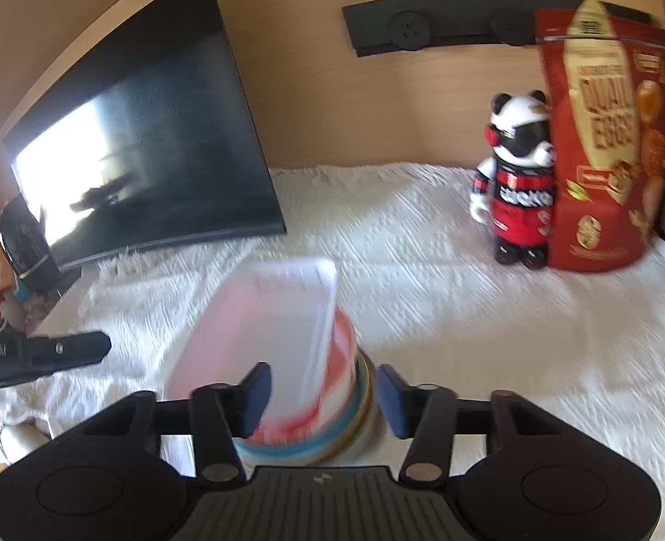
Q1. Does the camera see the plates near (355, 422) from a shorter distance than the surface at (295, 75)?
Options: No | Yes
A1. Yes

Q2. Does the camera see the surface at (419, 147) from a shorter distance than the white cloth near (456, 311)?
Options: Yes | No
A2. No

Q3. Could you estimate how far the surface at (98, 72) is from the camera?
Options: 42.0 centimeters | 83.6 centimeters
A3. 42.0 centimeters

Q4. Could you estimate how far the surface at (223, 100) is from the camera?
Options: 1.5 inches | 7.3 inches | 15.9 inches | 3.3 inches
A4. 15.9 inches

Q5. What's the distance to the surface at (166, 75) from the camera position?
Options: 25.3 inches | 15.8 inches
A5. 15.8 inches

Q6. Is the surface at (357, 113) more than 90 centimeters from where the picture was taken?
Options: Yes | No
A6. No

